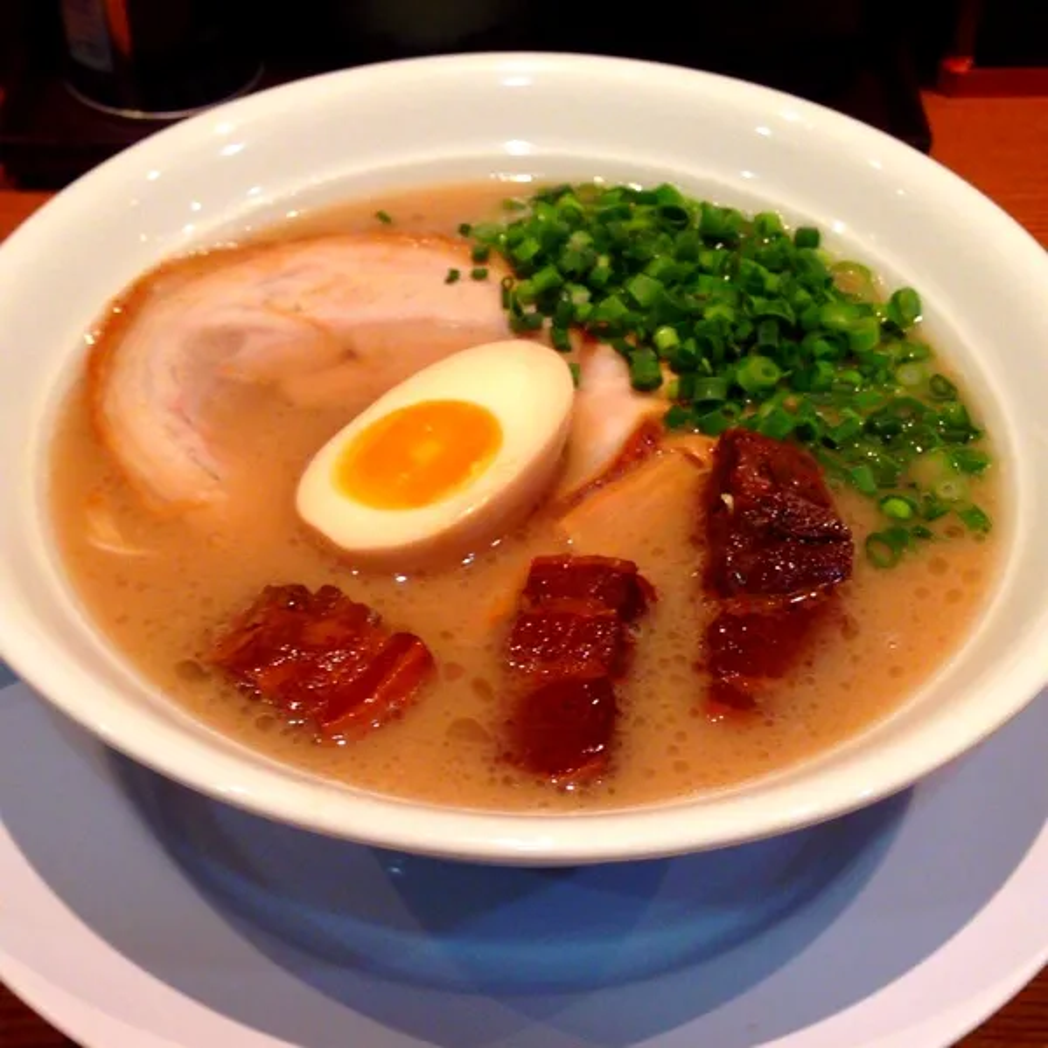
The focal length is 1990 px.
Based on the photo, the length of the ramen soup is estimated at 178 millimeters.
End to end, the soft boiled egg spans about 54 millimeters.
